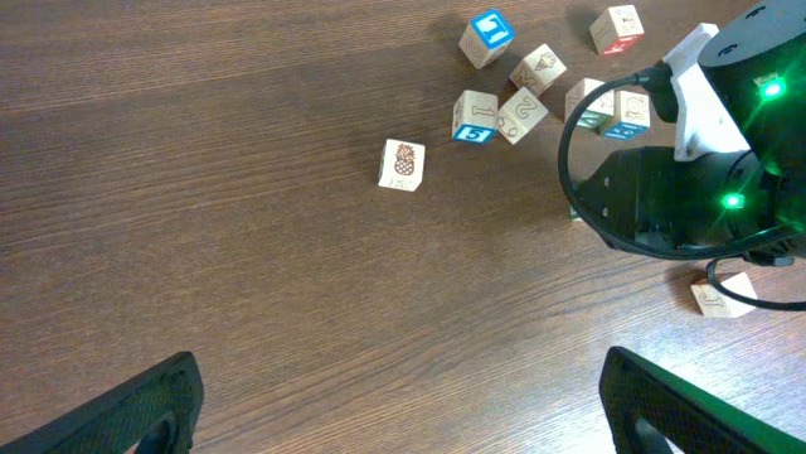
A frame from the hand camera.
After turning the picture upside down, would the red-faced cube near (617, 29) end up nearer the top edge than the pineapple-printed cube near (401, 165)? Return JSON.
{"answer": "no"}
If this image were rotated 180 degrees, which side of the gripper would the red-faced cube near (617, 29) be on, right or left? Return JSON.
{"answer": "left"}
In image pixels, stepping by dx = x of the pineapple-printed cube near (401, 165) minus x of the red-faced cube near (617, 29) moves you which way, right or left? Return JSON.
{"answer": "left"}
